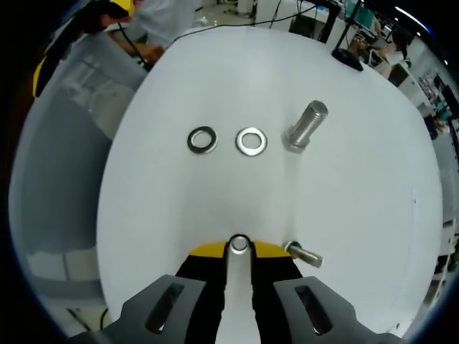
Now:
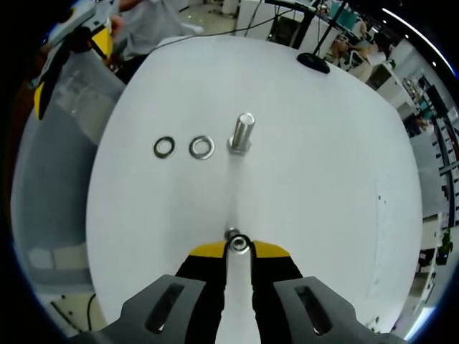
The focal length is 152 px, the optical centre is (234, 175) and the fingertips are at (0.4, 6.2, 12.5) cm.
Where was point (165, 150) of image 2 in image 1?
[202, 144]
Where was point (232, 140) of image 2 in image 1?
[292, 134]
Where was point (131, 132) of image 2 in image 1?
[157, 122]
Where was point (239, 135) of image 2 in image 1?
[303, 128]
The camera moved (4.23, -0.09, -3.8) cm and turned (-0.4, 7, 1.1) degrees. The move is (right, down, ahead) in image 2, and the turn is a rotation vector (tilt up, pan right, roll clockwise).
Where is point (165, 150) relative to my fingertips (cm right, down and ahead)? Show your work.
In image 1: (202, 144)
Lens distortion: too large to triangulate
Depth by eye ≈ 20.1 cm
Right of the camera ≈ -10.0 cm
Down from the camera ≈ -3.5 cm
Offset = (right, down, depth) - fingertips = (-10.0, -3.5, 20.1) - (0.4, 6.2, 12.5) = (-10.4, -9.7, 7.6) cm
If I closed now, would that point be between the fingertips? no
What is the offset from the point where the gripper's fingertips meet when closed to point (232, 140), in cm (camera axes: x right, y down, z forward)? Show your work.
In image 1: (292, 134)
Lens distortion: too large to triangulate
Depth by eye ≈ 19.7 cm
Right of the camera = (x - centre x) · depth / focal length = (232 - 234) · 19.7 / 152 = -0.3 cm
Down from the camera = (y - centre y) · depth / focal length = (140 - 175) · 19.7 / 152 = -4.5 cm
Offset = (right, down, depth) - fingertips = (-0.3, -4.5, 19.7) - (0.4, 6.2, 12.5) = (-0.7, -10.7, 7.2) cm
If I closed now, would that point be between the fingertips? no
